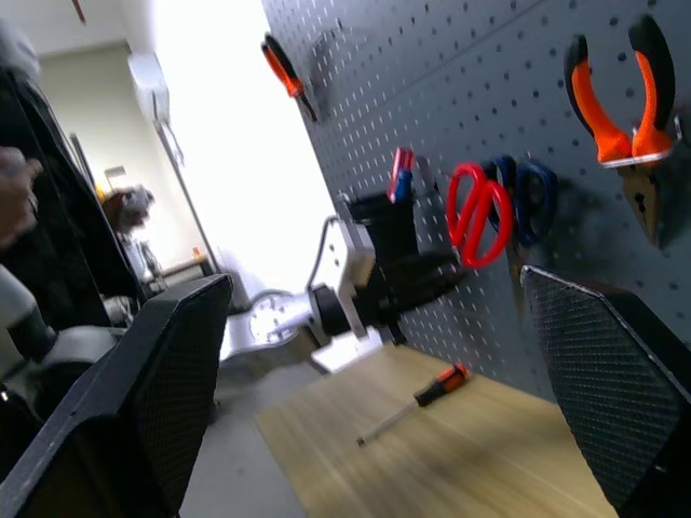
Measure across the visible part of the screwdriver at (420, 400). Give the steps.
Actual span ≈ 17.9 cm
Opposite edges: (358, 444), (466, 369)
Span in the image = √((466 − 358)² + (444 − 369)²) = 131 px
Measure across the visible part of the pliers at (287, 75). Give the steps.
Actual span ≈ 15.3 cm
Opposite edges: (265, 39), (315, 120)
Span in the image = √((315 − 265)² + (120 − 39)²) = 95 px
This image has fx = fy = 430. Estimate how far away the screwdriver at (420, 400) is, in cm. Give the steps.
Distance from the camera = focal length × actual span / span in the image = 430 × 17.9 / 131 = 58.8 cm
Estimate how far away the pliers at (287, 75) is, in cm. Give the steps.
Distance from the camera = focal length × actual span / span in the image = 430 × 15.3 / 95 = 69.3 cm
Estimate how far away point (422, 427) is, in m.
0.530
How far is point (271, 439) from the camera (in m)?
0.653
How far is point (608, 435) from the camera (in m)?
0.073
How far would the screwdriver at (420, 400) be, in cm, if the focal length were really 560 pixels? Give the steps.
Distance from the camera = focal length × actual span / span in the image = 560 × 17.9 / 131 = 76.5 cm
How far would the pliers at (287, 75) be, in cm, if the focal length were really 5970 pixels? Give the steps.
Distance from the camera = focal length × actual span / span in the image = 5970 × 15.3 / 95 = 961.5 cm
